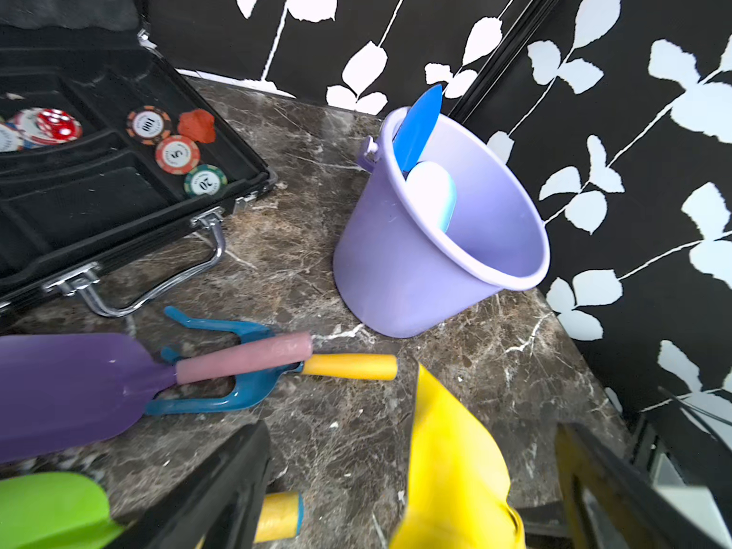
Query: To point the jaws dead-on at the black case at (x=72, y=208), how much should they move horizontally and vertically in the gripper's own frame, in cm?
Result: left 28.1, then up 0.1
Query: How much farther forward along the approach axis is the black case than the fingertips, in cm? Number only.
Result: 19.1
